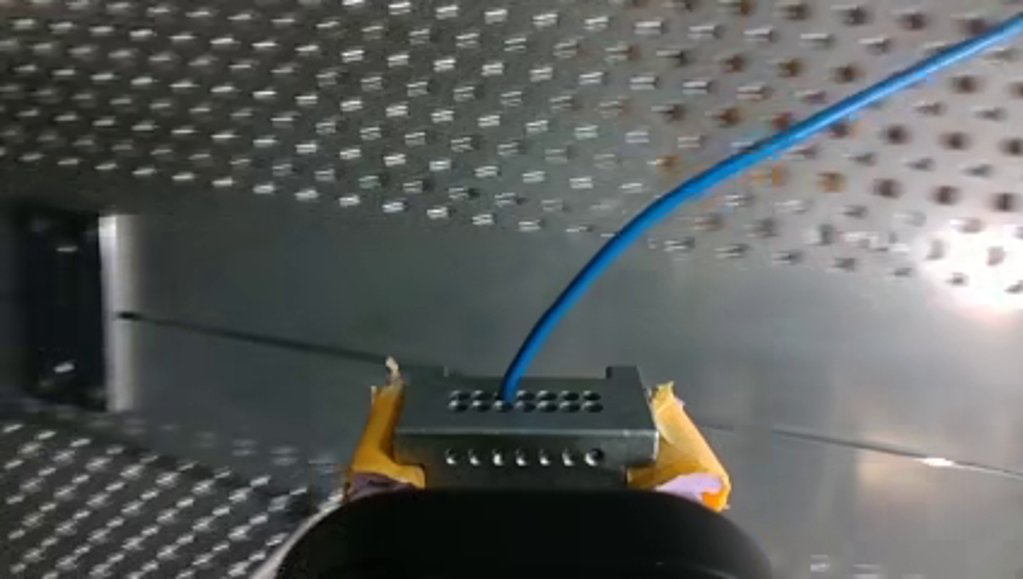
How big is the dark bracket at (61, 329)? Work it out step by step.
True span ≈ 9.4 cm
Endpoints: (57, 212), (64, 405)
Apparent span = sqrt((64 - 57)^2 + (405 - 212)^2) = 193 px
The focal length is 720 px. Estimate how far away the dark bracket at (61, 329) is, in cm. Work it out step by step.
Distance = focal length * true span / apparent span = 720 * 9.4 / 193 = 35.1 cm
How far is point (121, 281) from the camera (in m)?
0.34
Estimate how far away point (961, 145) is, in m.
0.26
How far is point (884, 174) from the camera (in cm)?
26.9
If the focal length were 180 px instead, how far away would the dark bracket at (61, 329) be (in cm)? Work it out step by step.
Distance = focal length * true span / apparent span = 180 * 9.4 / 193 = 8.8 cm
